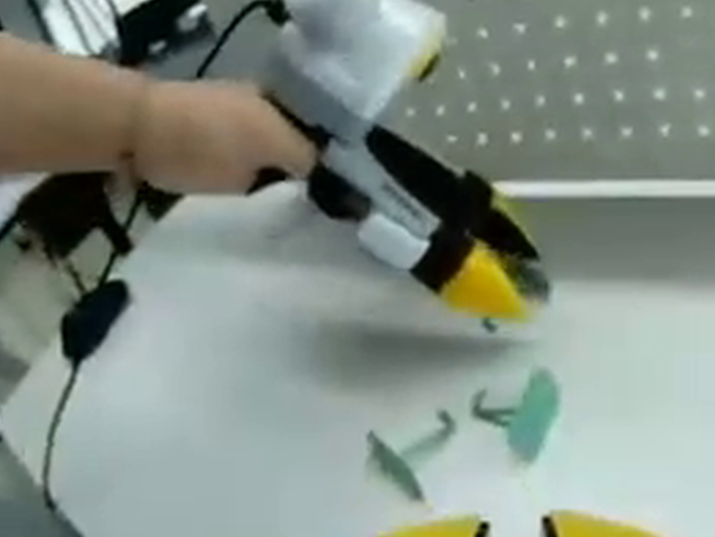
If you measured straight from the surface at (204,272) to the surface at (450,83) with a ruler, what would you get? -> roughly 0.292m
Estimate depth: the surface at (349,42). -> I'd estimate 0.245m.
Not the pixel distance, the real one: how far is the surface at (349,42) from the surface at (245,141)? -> It's about 0.070m.
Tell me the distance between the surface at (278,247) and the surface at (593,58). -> I get 0.307m.
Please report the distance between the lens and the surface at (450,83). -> Its depth is about 0.376m.
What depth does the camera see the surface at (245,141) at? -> The camera is 0.276m from the surface at (245,141).
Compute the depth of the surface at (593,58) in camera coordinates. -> It's about 0.306m away.
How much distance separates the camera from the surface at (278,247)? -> Estimated at 0.507m.
